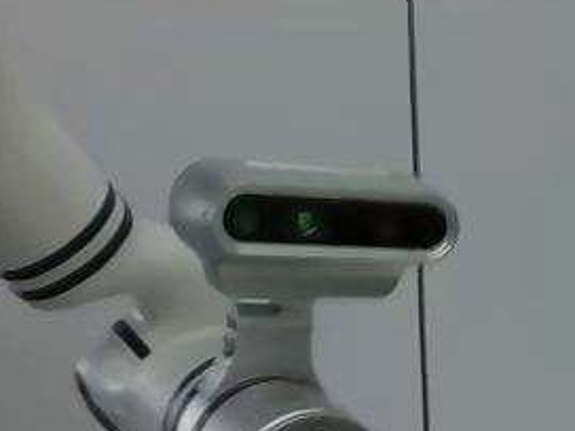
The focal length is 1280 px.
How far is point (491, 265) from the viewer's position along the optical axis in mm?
842

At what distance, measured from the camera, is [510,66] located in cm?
83.5

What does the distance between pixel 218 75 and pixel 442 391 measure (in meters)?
0.256

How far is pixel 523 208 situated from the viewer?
839 millimetres

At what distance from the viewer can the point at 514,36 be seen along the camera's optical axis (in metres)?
0.834

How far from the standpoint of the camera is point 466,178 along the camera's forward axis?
2.752 feet

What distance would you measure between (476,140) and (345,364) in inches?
6.78

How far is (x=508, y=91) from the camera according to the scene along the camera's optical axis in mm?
836

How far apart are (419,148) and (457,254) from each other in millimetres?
75

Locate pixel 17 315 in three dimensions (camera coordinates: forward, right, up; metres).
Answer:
(0.843, -0.170, -0.064)

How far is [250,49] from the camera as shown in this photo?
836 millimetres

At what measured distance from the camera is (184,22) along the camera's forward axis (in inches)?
32.89

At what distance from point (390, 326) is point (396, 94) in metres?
0.154

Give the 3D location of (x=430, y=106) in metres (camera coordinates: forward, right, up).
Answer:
(0.837, 0.094, 0.072)

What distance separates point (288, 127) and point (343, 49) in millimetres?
63

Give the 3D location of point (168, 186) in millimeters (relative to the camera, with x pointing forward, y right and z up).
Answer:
(841, -77, 19)

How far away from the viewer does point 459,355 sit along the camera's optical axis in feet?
2.773

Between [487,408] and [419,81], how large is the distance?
8.79 inches
